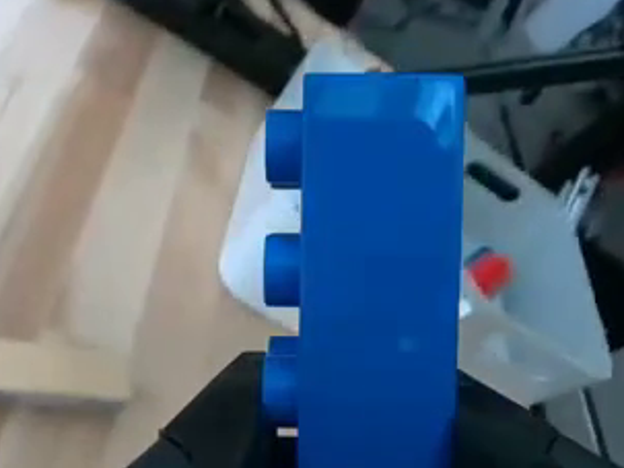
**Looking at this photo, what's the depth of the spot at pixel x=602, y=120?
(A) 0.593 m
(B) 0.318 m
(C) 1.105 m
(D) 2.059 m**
A

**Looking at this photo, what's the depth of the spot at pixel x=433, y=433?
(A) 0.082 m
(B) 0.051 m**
A

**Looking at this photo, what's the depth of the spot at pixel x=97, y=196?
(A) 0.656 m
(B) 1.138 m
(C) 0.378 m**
C

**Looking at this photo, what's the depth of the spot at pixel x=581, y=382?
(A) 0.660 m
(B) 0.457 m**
B

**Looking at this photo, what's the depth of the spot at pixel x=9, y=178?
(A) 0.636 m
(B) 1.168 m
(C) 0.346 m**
C

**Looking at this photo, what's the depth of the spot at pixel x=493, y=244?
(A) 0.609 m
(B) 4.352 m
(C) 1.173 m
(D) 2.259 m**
A

